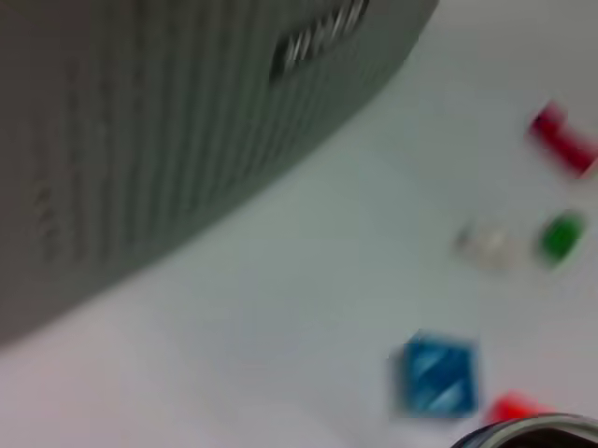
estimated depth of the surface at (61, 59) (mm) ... 134
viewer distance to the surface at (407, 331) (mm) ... 287
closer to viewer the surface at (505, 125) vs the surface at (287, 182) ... surface at (287, 182)
